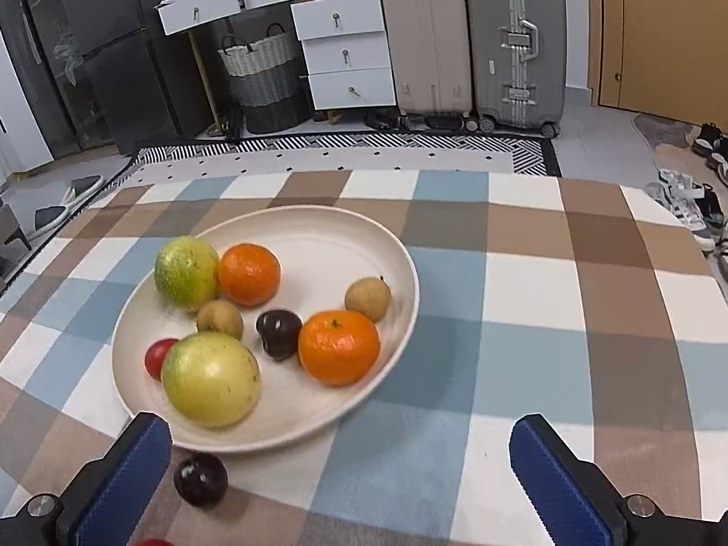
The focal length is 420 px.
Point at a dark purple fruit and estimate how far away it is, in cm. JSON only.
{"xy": [203, 474], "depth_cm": 19.2}
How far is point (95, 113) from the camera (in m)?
2.194
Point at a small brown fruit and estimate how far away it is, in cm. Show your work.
Pixel: (368, 297)
Opposite edges: (350, 287), (388, 306)
Size in pixels = sqrt((388 - 350)^2 + (306 - 287)^2) = 42 px
Real size ≈ 2.7 cm
Distance = focal length * real size / size in pixels = 420 * 2.7 / 42 = 27.0 cm
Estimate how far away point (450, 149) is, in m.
1.513
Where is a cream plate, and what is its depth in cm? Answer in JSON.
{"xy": [326, 249], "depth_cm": 32.6}
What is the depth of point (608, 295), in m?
0.252
